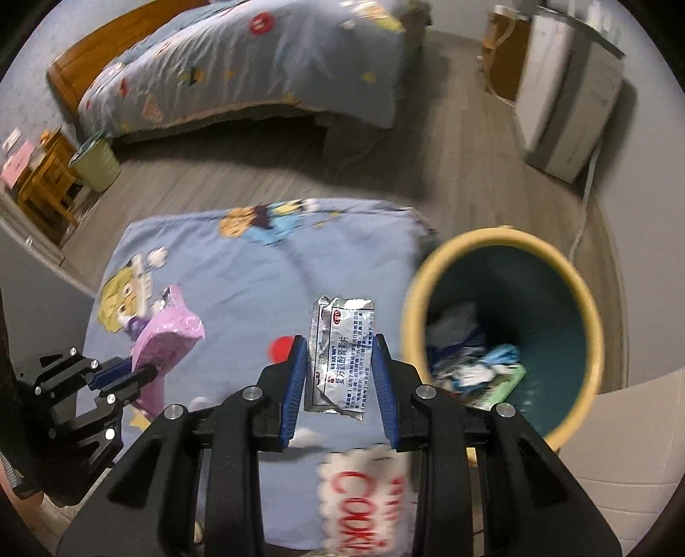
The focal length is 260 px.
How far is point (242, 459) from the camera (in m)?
0.051
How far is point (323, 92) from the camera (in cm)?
50.0
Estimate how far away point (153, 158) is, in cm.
93.0
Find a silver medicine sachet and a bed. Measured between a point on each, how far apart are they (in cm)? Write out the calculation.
Silver medicine sachet: pixel (341, 355), depth ≈ 12.6 cm
Bed: pixel (257, 69), depth ≈ 50.5 cm
Difference in the image plane ≈ 63.5 cm
Depth difference = 50.5 - 12.6 = 37.9 cm
Total distance = sqrt(difference in the image plane^2 + depth difference^2) = sqrt(63.5^2 + 37.9^2) = 74.0 cm
